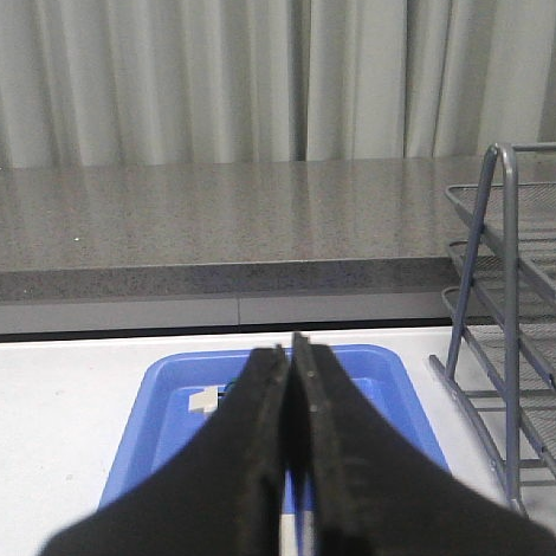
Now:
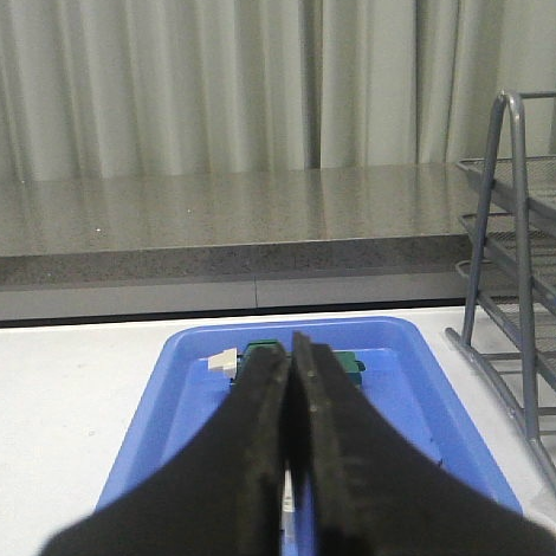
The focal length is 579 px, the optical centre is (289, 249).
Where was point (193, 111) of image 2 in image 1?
[176, 100]
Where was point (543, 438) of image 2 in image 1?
[524, 491]
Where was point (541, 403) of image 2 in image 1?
[522, 457]
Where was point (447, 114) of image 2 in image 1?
[437, 108]
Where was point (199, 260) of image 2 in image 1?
[181, 278]
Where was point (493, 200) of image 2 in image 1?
[482, 242]
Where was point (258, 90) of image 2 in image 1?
[244, 79]
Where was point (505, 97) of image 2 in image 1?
[498, 150]
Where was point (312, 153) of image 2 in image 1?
[299, 145]
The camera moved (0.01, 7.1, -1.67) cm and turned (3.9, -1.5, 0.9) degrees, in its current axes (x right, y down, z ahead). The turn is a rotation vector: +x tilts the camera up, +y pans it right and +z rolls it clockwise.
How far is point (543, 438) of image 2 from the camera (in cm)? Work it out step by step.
Same point in image 1: (524, 491)
Lens distortion: small
With the camera's turn undone = (524, 491) rotated by (-3.9, 1.5, -0.9) degrees = (554, 538)
Disparity in y = 538 - 438 = 100 px
Pixels from centre = 538 - 249 = 289 px
Depth = (focal length * move down - pixels from centre * move ahead) / disparity = (579 * 7.1 - 289 * (-1.67)) / 100 = (4110.9 - (-482.63)) / 100 = 4593.53 / 100 = 45.9 cm
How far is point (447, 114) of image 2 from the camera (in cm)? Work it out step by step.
Same point in image 1: (437, 108)
Lens distortion: small
With the camera's turn undone = (437, 108) rotated by (-3.9, 1.5, -0.9) degrees = (449, 146)
Disparity in y = 146 - 114 = 32 px
Pixels from centre = 146 - 249 = -103 px
Depth = (focal length * move down - pixels from centre * move ahead) / disparity = (579 * 7.1 - (-103) * (-1.67)) / 32 = (4110.9 - 172.01) / 32 = 3938.89 / 32 = 123.1 cm
